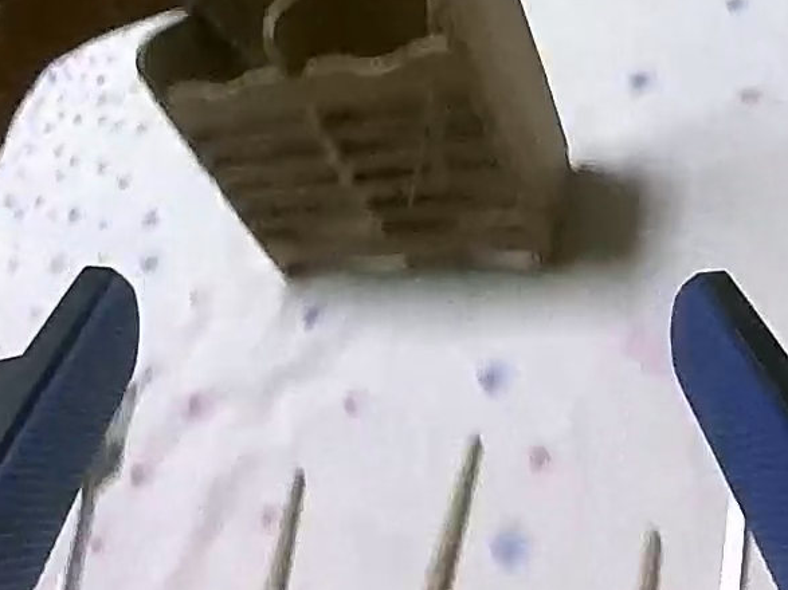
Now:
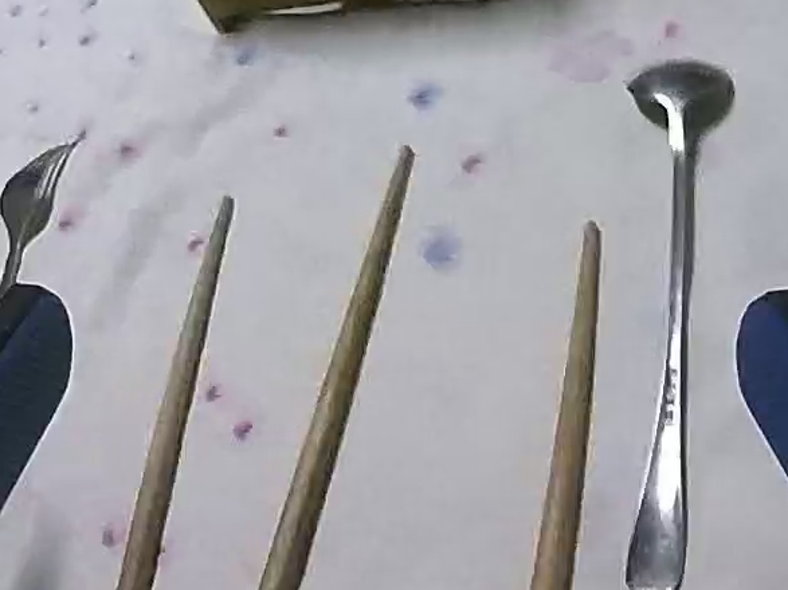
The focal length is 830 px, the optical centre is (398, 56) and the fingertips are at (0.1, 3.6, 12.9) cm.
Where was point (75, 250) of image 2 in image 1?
[148, 507]
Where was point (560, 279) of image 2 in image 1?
[622, 586]
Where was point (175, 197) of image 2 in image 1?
[247, 465]
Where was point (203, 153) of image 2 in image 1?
[274, 421]
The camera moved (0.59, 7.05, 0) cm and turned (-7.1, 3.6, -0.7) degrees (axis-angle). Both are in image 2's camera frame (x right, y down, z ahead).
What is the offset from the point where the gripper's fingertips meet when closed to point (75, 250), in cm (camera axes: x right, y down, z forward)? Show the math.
Same point in image 1: (148, 507)
Lens distortion: too large to triangulate
Estimated depth ≈ 31.2 cm
Right of the camera ≈ -13.1 cm
Down from the camera ≈ 7.8 cm
From the fingertips = (right, down, depth) - fingertips = (-13.1, 7.8, 31.2) - (0.1, 3.6, 12.9) = (-13.2, 4.2, 18.3) cm
If I closed now, would that point be between the fingertips? no
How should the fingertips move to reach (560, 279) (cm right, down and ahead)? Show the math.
Same point in image 1: (622, 586)
Lens distortion: too large to triangulate
Estimated depth ≈ 23.0 cm
Right of the camera ≈ 4.7 cm
Down from the camera ≈ 6.4 cm
From the fingertips = (right, down, depth) - fingertips = (4.7, 6.4, 23.0) - (0.1, 3.6, 12.9) = (4.6, 2.8, 10.1) cm
If I closed now, would that point be between the fingertips? no
